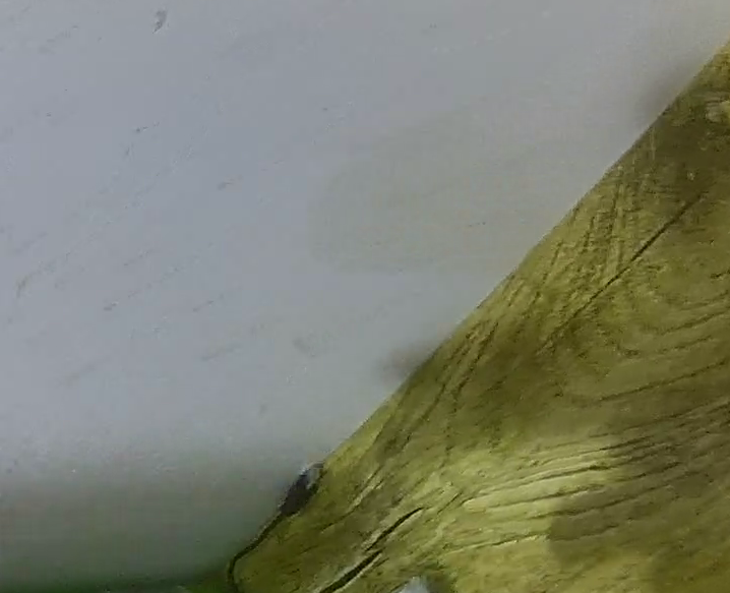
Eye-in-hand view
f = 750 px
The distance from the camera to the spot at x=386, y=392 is 27.9 cm.
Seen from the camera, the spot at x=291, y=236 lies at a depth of 19.6 cm.
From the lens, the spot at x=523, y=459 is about 23.7 cm away.
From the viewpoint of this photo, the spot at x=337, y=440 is 29.0 cm away.
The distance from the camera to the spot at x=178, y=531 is 28.7 cm.
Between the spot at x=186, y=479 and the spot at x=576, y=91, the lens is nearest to the spot at x=576, y=91.
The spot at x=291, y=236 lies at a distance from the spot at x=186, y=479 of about 11.3 cm.
